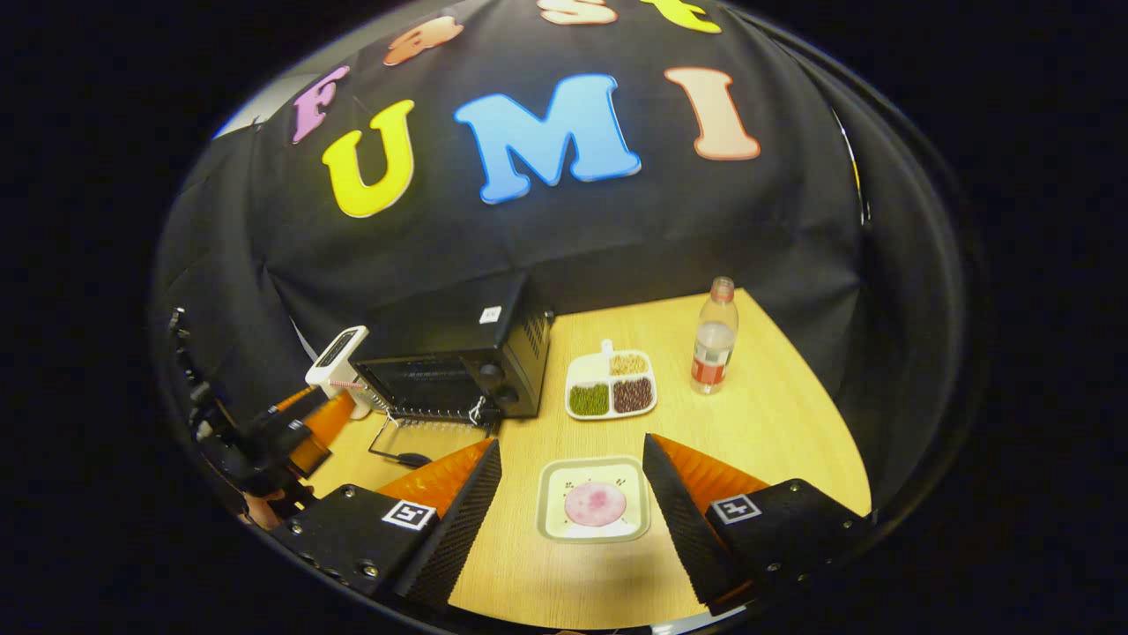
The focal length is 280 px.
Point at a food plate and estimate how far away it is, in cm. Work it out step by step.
Location: (589, 369)
Edges: (566, 384), (653, 373)
Size in the image = sqrt((653 - 566)^2 + (384 - 373)^2) = 88 px
Actual size ≈ 15.7 cm
Distance = focal length * actual size / size in the image = 280 * 15.7 / 88 = 50.0 cm
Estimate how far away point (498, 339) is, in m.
0.37
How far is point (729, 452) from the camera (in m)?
0.31
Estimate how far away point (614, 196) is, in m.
0.52
